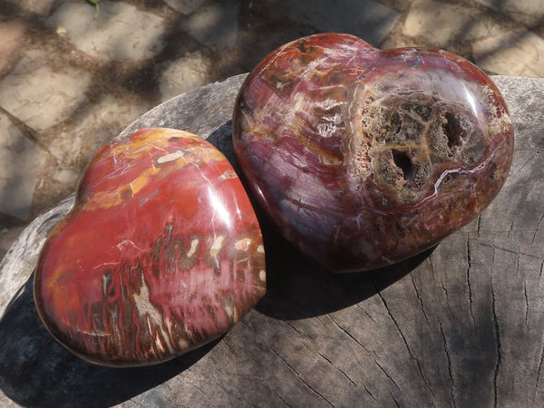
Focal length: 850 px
From the lens, the spot at pixel [325, 300] is about 42 centimetres away.
Straight-line distance, the polished petrified wood heart at pixel [369, 148] to the smaller heart-shaped stone at pixel [150, 252]: 11 centimetres.
The camera is separated from the polished petrified wood heart at pixel [369, 148] by 38 centimetres.
Relative to the camera, the smaller heart-shaped stone at pixel [150, 252] sits at a depth of 38 centimetres.
The spot at pixel [238, 275] has a depth from the camera of 38 centimetres.
From the viewpoint of this photo, the spot at pixel [354, 231] is 38 centimetres away.
